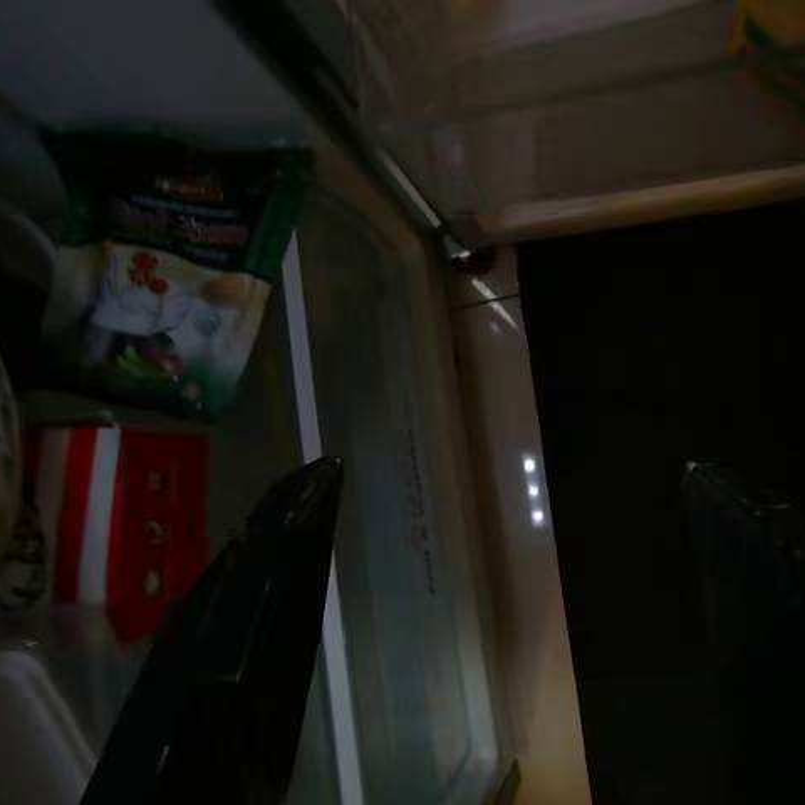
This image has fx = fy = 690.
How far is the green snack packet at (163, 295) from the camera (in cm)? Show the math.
Physical span ≈ 15.9 cm
Edges: (153, 408), (177, 141)
Apparent span = √((177 - 153)² + (408 - 141)²) = 268 px
Depth = focal length × physical span / apparent span = 690 × 15.9 / 268 = 40.9 cm
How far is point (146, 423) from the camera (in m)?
0.40
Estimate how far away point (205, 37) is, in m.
0.32
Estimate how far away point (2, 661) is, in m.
0.29
